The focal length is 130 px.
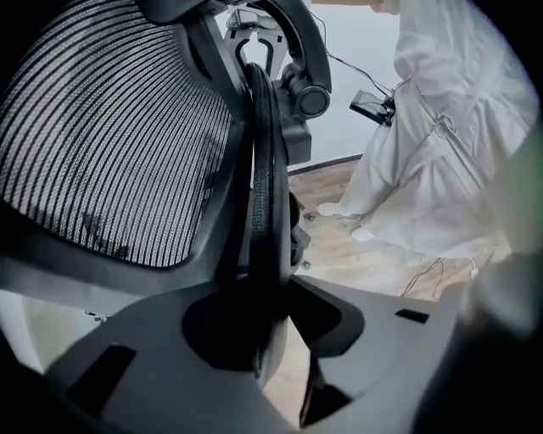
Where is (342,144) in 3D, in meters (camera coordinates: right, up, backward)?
(0.583, 0.592, -0.898)

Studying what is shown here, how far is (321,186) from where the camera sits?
41.48 inches

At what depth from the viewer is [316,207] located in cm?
103.1

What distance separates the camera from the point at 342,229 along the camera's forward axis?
0.916 metres

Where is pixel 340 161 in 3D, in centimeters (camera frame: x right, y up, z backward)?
(62.3, 49.5, -102.5)

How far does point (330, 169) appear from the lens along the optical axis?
1.062 meters

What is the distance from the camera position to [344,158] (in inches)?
39.38

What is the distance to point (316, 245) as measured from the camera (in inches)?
37.82

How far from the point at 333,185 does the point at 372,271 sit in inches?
29.78

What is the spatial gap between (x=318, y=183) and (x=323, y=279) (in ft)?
2.608

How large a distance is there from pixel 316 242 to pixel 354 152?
0.851 metres

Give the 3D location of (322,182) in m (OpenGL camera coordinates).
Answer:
(0.448, 0.293, -1.058)

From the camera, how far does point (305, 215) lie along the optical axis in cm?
104.7

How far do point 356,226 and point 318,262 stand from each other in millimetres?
406

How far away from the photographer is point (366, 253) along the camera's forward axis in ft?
2.639

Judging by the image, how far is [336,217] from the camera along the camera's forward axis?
95.4cm
